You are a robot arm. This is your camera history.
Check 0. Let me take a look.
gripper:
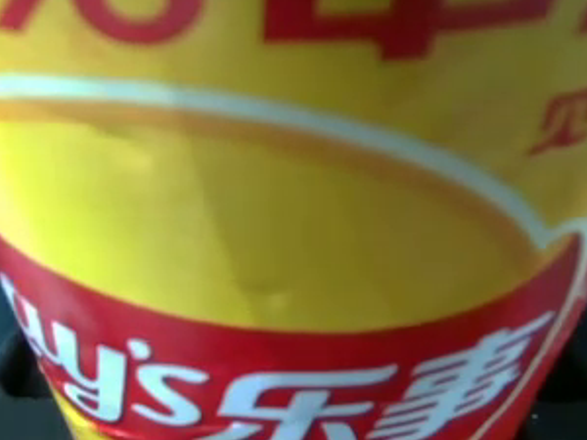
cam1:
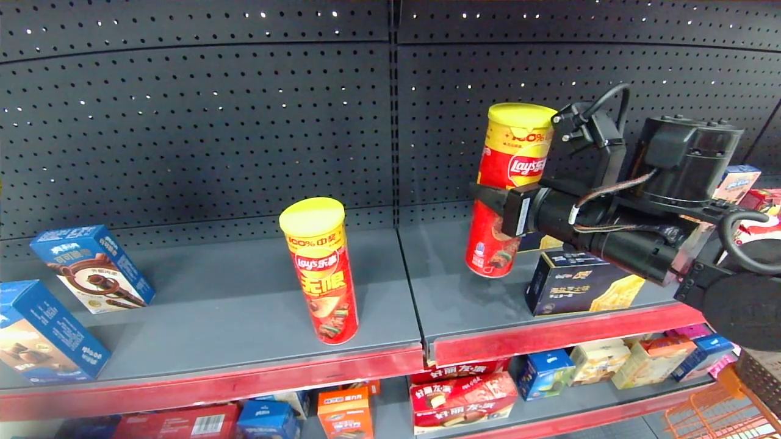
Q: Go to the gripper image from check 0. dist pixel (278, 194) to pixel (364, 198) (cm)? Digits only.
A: 0.6
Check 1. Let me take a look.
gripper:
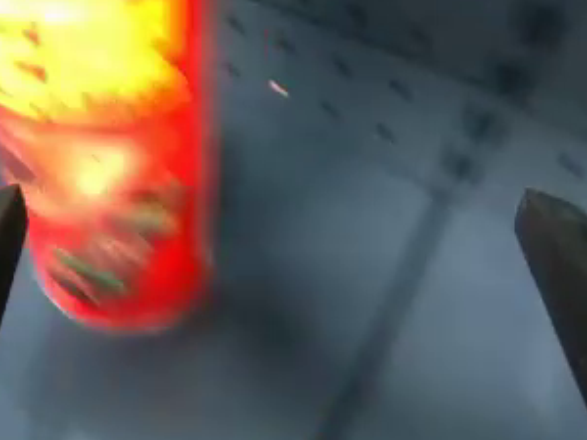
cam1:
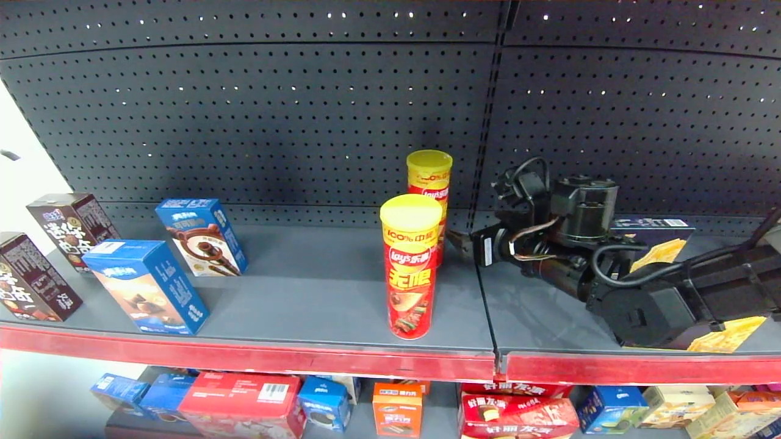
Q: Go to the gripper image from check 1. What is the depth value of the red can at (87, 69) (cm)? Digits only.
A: 14.3
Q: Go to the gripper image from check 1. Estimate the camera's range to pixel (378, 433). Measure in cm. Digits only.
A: 23.0
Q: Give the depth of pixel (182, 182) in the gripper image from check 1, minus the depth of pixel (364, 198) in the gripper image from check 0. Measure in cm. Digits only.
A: 14.5
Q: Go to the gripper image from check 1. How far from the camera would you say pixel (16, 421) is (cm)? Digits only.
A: 21.2
